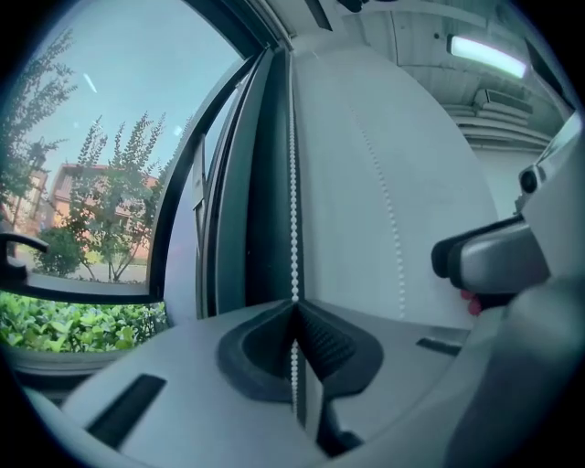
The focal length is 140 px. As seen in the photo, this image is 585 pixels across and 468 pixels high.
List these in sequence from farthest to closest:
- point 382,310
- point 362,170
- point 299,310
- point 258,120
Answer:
point 258,120 > point 362,170 > point 382,310 > point 299,310

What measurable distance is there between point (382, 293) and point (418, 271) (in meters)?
0.041

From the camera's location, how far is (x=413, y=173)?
0.115 m

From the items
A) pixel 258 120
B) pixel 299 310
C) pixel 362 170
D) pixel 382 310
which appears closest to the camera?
pixel 299 310

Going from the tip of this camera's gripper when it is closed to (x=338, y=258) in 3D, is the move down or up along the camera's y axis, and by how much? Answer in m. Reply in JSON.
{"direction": "up", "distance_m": 0.027}

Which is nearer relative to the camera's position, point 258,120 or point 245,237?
point 245,237

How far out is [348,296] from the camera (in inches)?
4.96

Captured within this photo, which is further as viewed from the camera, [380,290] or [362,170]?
[362,170]

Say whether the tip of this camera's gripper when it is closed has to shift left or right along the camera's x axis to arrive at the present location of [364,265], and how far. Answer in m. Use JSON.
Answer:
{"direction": "right", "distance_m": 0.062}

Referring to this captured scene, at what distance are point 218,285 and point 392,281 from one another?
164mm

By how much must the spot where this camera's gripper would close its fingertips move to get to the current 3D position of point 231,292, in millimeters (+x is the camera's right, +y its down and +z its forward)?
(-59, -4, -7)

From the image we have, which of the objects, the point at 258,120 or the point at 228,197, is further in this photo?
the point at 258,120

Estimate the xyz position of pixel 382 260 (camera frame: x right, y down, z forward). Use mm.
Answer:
(87, 27, 120)

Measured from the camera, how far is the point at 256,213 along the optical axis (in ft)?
0.470

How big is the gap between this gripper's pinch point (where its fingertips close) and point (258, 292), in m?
0.047

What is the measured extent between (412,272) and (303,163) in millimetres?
183

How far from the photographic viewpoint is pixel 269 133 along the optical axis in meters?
0.163

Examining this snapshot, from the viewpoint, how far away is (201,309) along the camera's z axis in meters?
0.097

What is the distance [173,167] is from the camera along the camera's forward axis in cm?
20.0

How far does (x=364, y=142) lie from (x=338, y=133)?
0.125ft

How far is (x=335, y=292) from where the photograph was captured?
132mm

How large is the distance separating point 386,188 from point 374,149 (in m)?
0.054

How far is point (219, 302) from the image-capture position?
0.091 metres

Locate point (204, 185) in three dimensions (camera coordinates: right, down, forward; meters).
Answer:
(-0.128, -0.069, 0.172)

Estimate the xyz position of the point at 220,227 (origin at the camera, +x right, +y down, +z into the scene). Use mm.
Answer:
(-58, -5, 103)

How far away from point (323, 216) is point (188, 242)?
22.4 centimetres

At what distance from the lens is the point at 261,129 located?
168mm
